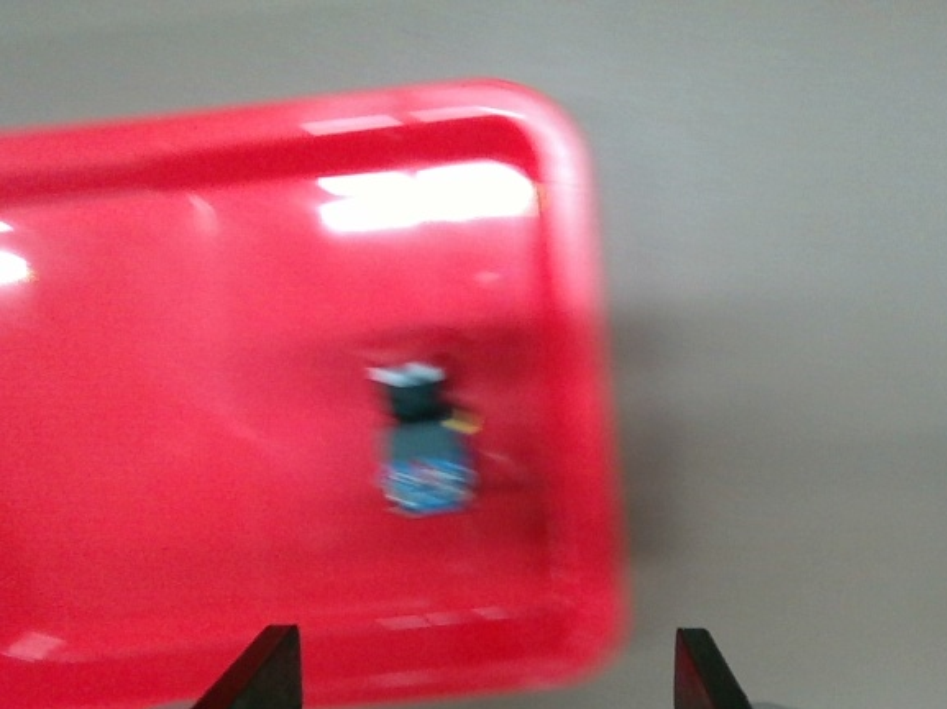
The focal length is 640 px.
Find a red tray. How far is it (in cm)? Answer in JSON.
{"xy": [214, 269], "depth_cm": 27.7}
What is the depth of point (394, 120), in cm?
24.0
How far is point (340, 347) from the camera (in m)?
0.286
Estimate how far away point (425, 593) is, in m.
0.312
